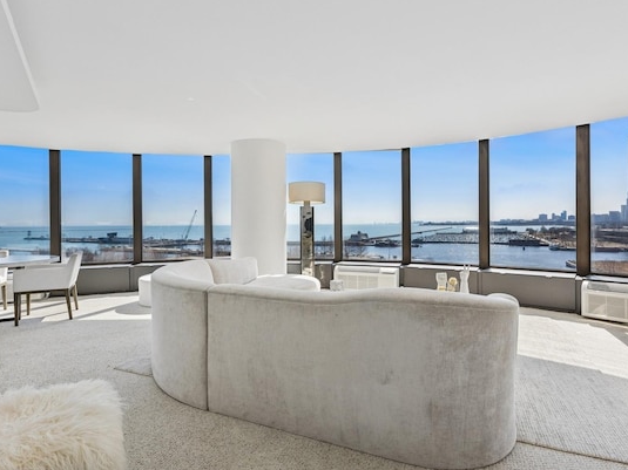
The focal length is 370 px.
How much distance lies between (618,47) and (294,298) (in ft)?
9.91

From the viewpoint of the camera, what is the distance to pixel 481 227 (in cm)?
582

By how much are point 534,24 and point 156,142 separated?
5210 millimetres

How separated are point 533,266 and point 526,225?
0.63 meters

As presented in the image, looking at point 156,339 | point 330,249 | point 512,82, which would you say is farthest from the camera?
point 330,249

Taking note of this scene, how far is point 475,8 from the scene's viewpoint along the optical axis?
2256 millimetres

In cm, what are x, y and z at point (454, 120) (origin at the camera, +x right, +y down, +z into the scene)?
(177, -144, 455)

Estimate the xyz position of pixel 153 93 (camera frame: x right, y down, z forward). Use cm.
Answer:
(-159, -141, 378)

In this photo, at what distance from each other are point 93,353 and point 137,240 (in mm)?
3863

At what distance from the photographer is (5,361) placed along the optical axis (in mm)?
3332

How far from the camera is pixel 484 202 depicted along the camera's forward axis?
18.9 feet

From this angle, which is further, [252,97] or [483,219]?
[483,219]

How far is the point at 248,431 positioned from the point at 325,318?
0.81 metres

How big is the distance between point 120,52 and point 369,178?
4.60 metres

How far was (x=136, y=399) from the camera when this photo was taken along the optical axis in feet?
8.25

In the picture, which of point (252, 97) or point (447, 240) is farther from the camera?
point (447, 240)

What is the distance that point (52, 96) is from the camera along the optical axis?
12.8 feet

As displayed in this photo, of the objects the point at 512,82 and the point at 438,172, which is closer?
the point at 512,82

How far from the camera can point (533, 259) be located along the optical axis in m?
5.47

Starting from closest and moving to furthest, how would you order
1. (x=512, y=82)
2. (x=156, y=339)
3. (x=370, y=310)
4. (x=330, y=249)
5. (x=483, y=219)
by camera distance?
(x=370, y=310) → (x=156, y=339) → (x=512, y=82) → (x=483, y=219) → (x=330, y=249)

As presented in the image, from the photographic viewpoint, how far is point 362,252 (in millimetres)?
6923

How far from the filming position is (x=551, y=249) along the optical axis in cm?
527

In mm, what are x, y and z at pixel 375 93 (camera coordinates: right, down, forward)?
(618, -1422, 3690)
